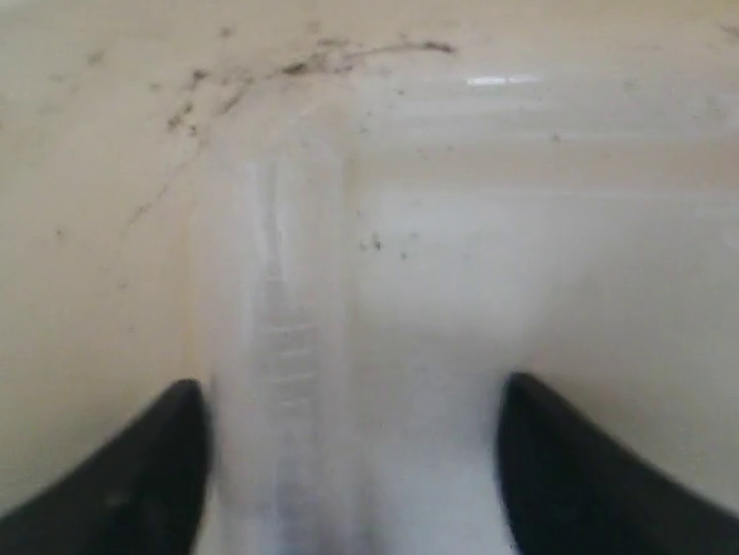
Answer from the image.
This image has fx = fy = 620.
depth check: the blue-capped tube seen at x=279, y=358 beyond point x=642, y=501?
Yes.
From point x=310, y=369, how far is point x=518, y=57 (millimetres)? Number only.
66
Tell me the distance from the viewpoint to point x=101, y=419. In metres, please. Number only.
0.124
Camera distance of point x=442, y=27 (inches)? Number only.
3.9
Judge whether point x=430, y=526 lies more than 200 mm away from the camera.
No.
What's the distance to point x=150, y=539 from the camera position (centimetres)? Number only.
9.1
